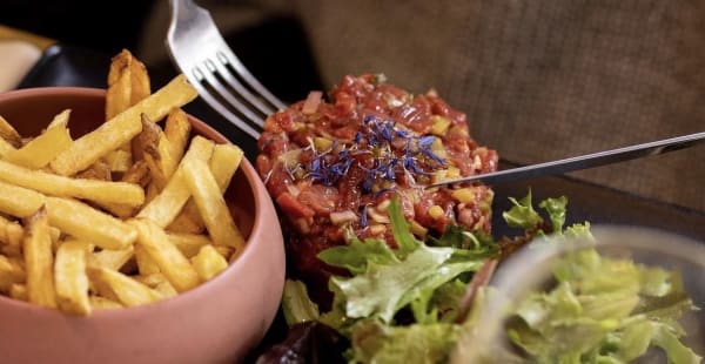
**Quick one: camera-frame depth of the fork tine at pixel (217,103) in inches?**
23.3

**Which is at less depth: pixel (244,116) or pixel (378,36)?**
pixel (244,116)

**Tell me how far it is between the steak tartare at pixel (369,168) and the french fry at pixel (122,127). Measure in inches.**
4.1

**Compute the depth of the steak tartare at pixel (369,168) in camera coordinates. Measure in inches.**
20.5

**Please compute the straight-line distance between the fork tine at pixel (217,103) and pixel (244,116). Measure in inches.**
0.6

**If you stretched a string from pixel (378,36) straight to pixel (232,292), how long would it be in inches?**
11.5

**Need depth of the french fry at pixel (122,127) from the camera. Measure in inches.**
18.7

